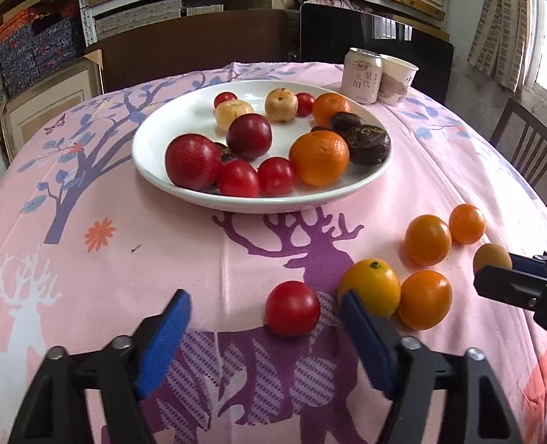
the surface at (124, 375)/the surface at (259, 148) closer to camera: The surface at (124, 375).
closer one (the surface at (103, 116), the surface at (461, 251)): The surface at (461, 251).
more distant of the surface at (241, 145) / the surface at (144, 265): The surface at (241, 145).
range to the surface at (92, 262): 15 centimeters.
